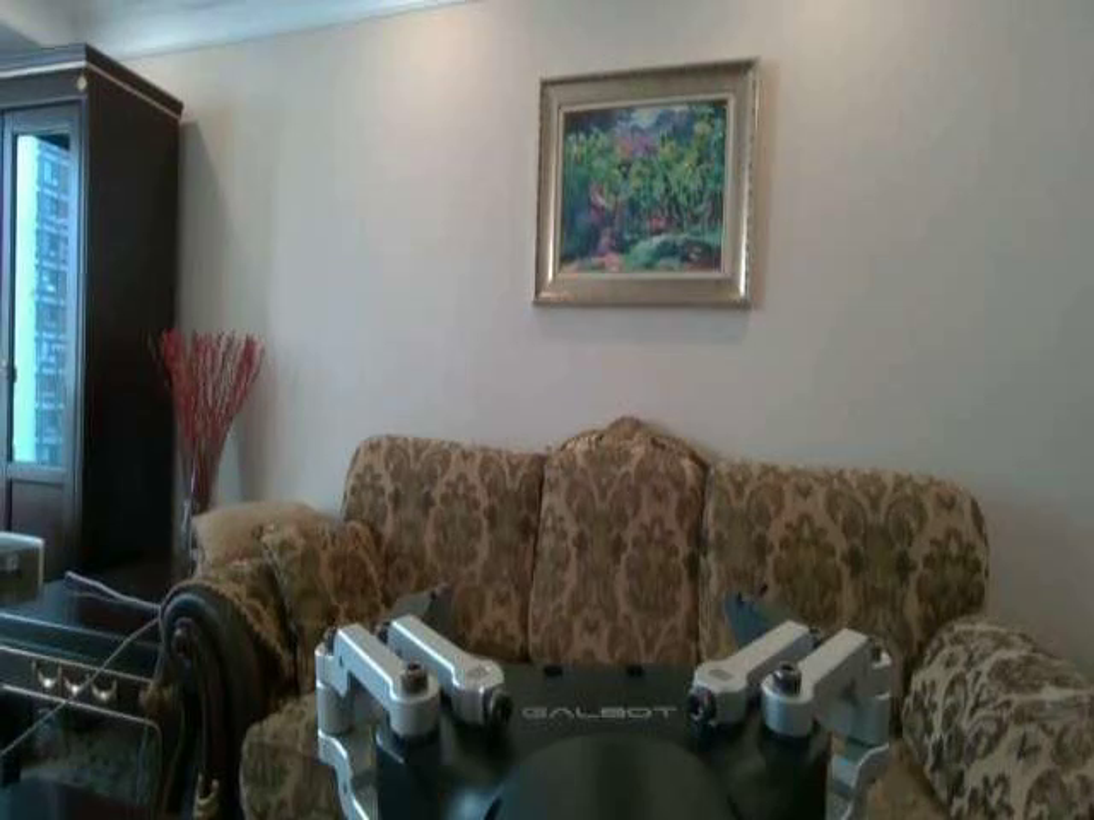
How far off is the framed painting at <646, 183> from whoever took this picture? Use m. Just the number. 2.076
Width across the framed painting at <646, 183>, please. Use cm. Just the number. 79.8
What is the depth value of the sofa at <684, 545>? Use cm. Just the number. 173.9
